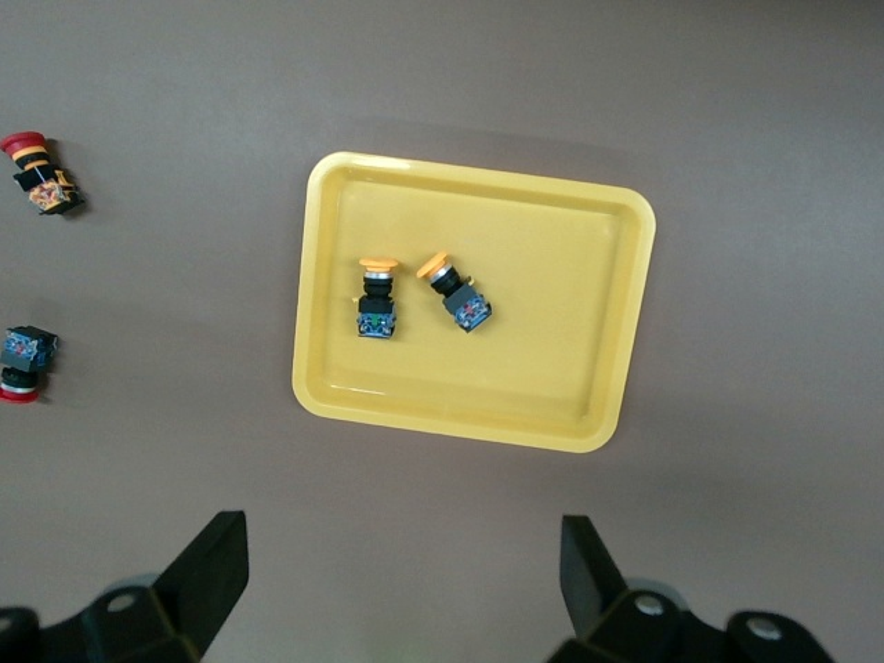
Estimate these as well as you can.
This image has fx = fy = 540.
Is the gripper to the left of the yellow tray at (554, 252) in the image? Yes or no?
yes
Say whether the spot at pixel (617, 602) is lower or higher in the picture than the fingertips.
The spot at pixel (617, 602) is lower in the picture.
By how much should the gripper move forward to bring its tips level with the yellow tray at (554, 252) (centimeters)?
Around 38.6 cm forward.
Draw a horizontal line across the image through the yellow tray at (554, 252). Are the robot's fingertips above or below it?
The robot's fingertips appear below the yellow tray at (554, 252) in the image.
